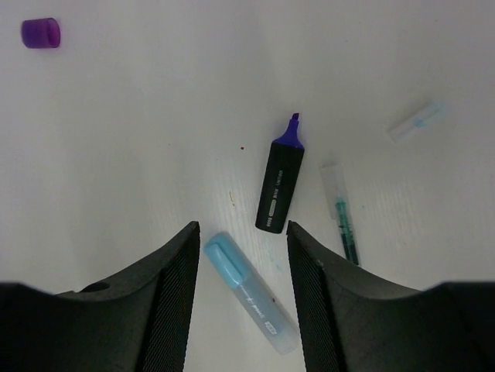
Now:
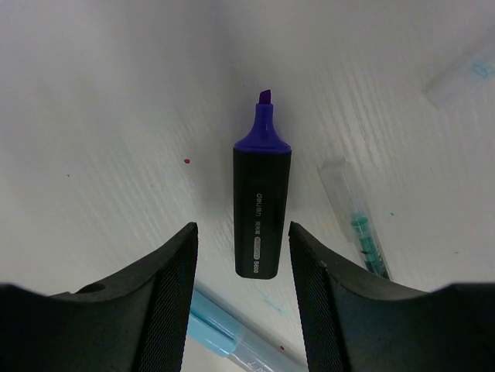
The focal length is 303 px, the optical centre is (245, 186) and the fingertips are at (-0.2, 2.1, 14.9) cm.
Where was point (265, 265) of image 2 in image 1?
[275, 221]
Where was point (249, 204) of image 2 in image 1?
[273, 178]
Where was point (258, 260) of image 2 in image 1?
[272, 216]
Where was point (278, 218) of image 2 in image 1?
[289, 189]
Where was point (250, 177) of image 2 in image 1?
[278, 159]
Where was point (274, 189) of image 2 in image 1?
[290, 170]
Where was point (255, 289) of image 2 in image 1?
[264, 243]
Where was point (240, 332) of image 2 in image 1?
[247, 274]
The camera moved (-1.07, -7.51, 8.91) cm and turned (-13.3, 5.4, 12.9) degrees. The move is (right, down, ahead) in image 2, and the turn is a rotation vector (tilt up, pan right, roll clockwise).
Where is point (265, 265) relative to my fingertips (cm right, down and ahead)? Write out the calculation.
In image 1: (275, 221)
Lens distortion: small
With the camera's turn undone = (275, 221) rotated by (13.3, -5.4, -12.9) degrees = (246, 147)
Parallax in y = 147 - 265 = -118 px
Pixels from centre = 147 - 186 = -39 px
Depth = (focal length * move down - pixels from centre * move ahead) / parallax = (303 * (-7.51) - (-39) * 8.91) / (-118) = (-2275.53 - (-347.49)) / (-118) = -1928.04 / (-118) = 16.3 cm
Right of the camera = (x - centre x) * depth / focal length = (265 - 245) * 16.3 / 303 = 1.1 cm
Down from the camera = (y - centre y) * depth / focal length = (265 - 186) * 16.3 / 303 = 4.2 cm
From the fingertips = (right, down, depth) - fingertips = (1.1, 4.2, 16.3) - (-0.2, 2.1, 14.9) = (1.3, 2.1, 1.4) cm
Would the fingertips close on that exact spot? no
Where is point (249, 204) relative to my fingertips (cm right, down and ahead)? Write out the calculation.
In image 1: (273, 178)
Lens distortion: small
With the camera's turn undone = (273, 178) rotated by (13.3, -5.4, -12.9) degrees = (234, 104)
Parallax in y = 104 - 204 = -100 px
Pixels from centre = 104 - 186 = -82 px
Depth = (focal length * move down - pixels from centre * move ahead) / parallax = (303 * (-7.51) - (-82) * 8.91) / (-100) = (-2275.53 - (-730.62)) / (-100) = -1544.91 / (-100) = 15.4 cm
Right of the camera = (x - centre x) * depth / focal length = (249 - 245) * 15.4 / 303 = 0.2 cm
Down from the camera = (y - centre y) * depth / focal length = (204 - 186) * 15.4 / 303 = 0.9 cm
From the fingertips = (right, down, depth) - fingertips = (0.2, 0.9, 15.4) - (-0.2, 2.1, 14.9) = (0.4, -1.2, 0.5) cm
Would the fingertips close on that exact spot? maybe
